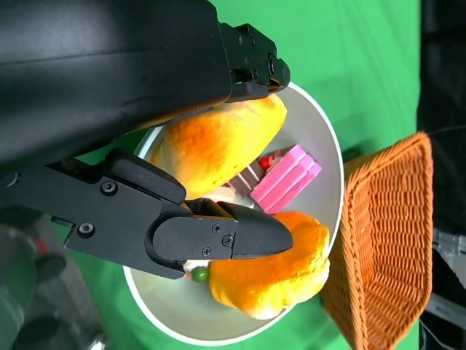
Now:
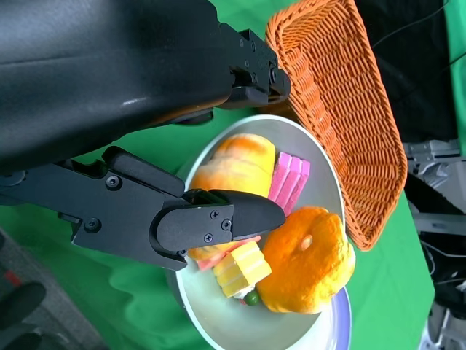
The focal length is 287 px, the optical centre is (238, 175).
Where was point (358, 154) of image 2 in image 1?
[387, 266]
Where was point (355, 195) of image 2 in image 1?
[372, 307]
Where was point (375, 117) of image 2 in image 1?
[414, 244]
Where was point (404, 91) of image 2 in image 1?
[450, 181]
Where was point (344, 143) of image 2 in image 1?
[376, 252]
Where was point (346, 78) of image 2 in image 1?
[399, 203]
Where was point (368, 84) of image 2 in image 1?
[417, 216]
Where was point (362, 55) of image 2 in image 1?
[422, 191]
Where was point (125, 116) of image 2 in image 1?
on the gripper
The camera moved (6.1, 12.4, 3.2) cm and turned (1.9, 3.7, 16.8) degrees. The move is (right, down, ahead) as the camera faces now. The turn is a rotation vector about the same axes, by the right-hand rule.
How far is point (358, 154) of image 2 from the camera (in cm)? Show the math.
Match in image 1: (387, 266)
Lens distortion: small
Corrected for the turn = (387, 266) rotated by (-1.9, -3.7, -16.8) degrees = (386, 230)
Shift in y = 230 - 154 = 76 px
Pixels from centre = 230 - 175 = 55 px
Depth = (focal length · move down - pixels from centre · move ahead) / shift = (287 · 12.4 - 55 · 3.2) / 76 = (3558.8 - 176) / 76 = 3382.8 / 76 = 44.5 cm
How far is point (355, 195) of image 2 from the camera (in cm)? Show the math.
Match in image 1: (372, 307)
Lens distortion: small
Corrected for the turn = (372, 307) rotated by (-1.9, -3.7, -16.8) degrees = (385, 273)
Shift in y = 273 - 195 = 78 px
Pixels from centre = 273 - 175 = 98 px
Depth = (focal length · move down - pixels from centre · move ahead) / shift = (287 · 12.4 - 98 · 3.2) / 78 = (3558.8 - 313.6) / 78 = 3245.2 / 78 = 41.6 cm
